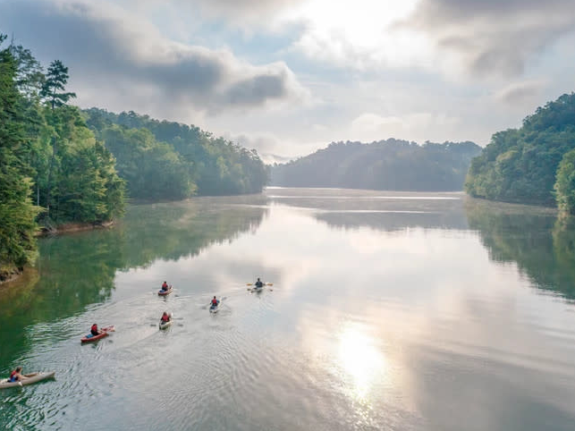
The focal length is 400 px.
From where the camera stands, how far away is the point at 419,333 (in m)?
22.3

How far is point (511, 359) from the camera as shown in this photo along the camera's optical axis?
19.1 m

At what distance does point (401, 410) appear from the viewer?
48.6ft

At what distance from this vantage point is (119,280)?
1287 inches

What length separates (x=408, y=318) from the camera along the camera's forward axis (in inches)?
974

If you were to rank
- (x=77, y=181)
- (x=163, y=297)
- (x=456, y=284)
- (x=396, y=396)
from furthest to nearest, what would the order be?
(x=77, y=181), (x=456, y=284), (x=163, y=297), (x=396, y=396)

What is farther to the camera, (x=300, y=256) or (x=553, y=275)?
(x=300, y=256)

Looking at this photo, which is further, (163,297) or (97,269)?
(97,269)

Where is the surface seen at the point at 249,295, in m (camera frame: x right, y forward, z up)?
(-2.80, 29.11, -5.79)

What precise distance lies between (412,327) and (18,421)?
62.3ft

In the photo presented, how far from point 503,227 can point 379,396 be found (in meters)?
64.8

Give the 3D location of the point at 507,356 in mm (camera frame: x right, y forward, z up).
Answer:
(10478, 19571, -6721)

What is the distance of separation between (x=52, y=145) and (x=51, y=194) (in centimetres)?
913

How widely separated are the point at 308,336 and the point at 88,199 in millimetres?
47927

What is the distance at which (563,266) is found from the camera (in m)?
40.2

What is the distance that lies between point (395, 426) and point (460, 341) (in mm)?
9132

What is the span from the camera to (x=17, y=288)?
29.2m

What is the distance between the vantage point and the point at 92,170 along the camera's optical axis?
58.3m

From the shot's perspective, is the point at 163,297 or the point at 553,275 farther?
the point at 553,275

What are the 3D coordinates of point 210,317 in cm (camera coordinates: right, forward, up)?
(-466, 2424, -619)

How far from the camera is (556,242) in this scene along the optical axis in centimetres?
5448

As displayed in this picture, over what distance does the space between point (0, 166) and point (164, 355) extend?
66.2ft

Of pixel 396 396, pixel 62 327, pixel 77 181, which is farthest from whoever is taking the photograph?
pixel 77 181
